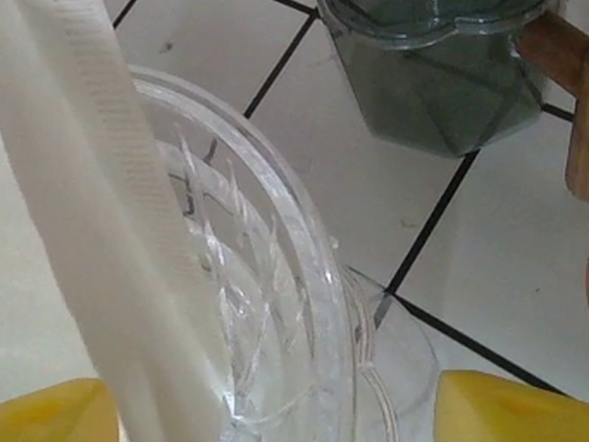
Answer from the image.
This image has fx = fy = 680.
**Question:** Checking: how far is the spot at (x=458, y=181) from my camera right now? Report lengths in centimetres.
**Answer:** about 28.3cm

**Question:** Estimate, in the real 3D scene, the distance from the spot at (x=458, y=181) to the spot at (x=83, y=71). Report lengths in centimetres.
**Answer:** about 21.2cm

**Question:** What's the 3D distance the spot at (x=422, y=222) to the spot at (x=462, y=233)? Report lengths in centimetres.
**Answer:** about 1.6cm

